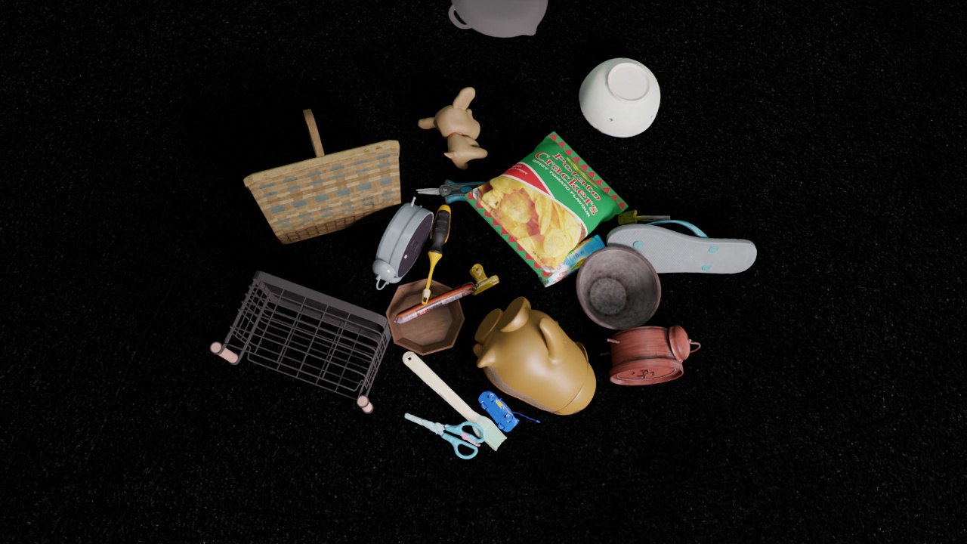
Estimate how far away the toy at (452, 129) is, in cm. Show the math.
Edge pixels: (446, 106), (483, 158)
Actual span parallel to the image plane ≈ 11.3 cm
Span in pixels = sqrt((483 - 446)^2 + (158 - 106)^2) = 64 px
Focal length ≈ 690 px
Distance from the camera = focal length * actual span / span in pixels = 690 * 11.3 / 64 = 121.8 cm
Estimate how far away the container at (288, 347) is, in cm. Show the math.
Edge pixels: (210, 347), (373, 407)
Actual span parallel to the image plane ≈ 26.5 cm
Span in pixels = sqrt((373 - 210)^2 + (407 - 347)^2) = 174 px
Distance from the camera = focal length * actual span / span in pixels = 690 * 26.5 / 174 = 105.1 cm
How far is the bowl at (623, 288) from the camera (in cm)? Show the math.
Edge pixels: (618, 245), (618, 330)
Actual span parallel to the image plane ≈ 14.6 cm
Span in pixels = 330 - 245 = 85 px
Distance from the camera = focal length * actual span / span in pixels = 690 * 14.6 / 85 = 118.5 cm
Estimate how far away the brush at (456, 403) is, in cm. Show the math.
Edge pixels: (406, 351), (501, 444)
Actual span parallel to the image plane ≈ 21.8 cm
Span in pixels = sqrt((501 - 406)^2 + (444 - 351)^2) = 133 px
Distance from the camera = focal length * actual span / span in pixels = 690 * 21.8 / 133 = 113.1 cm
